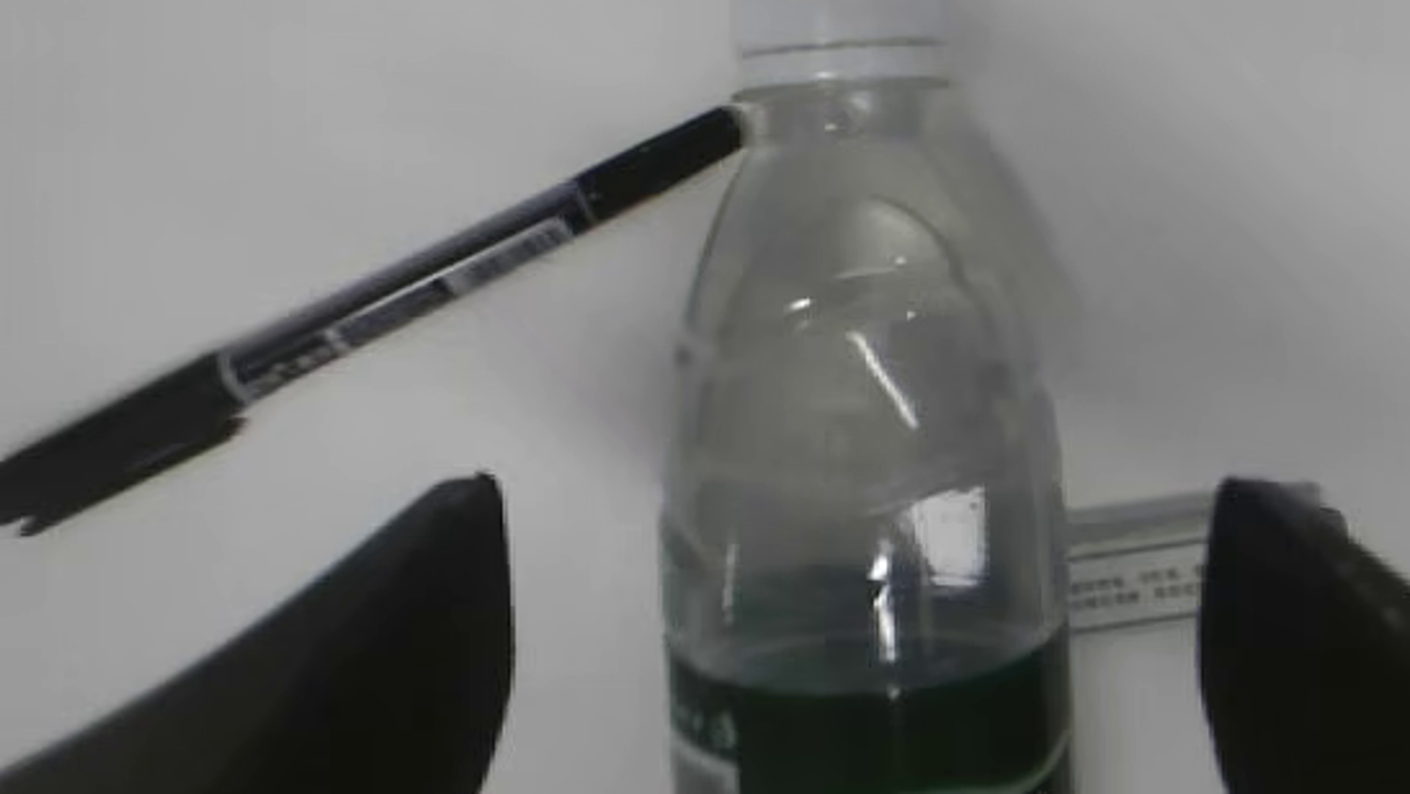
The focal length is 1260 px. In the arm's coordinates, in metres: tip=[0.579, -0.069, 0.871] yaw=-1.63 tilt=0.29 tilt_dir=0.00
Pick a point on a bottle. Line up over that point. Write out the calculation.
Bottle: pixel (820, 315)
Going straight down, the gripper lands at: (852, 374)
Offset right in the picture ≈ -0.006 m
Offset up in the picture ≈ 0.009 m
Picture right, in the arm's axes = (cos(yaw), sin(yaw)) = (cos(-1.63), sin(-1.63)) = (-0.059, -0.998)
Picture up, in the arm's axes = (-sin(yaw), cos(yaw)) = (0.998, -0.059)
Move = offset right * picture right + offset up * picture up = -0.006 * (-0.059, -0.998) + 0.009 * (0.998, -0.059) = (0.009, 0.005) m
Target = tip + move = (0.579, -0.069) + (0.009, 0.005) = (0.588, -0.064) m
Length of the move = sqrt(0.009^2 + 0.005^2) = 0.010 m
Already lined up (within 0.02 m)? 0.010 < 0.02, so yes
